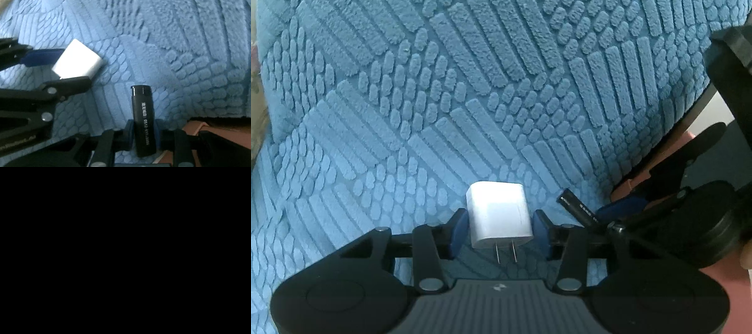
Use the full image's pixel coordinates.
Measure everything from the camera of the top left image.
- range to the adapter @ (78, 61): 12 centimetres
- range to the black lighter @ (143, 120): 12 centimetres
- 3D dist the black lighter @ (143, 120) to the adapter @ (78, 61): 8 centimetres
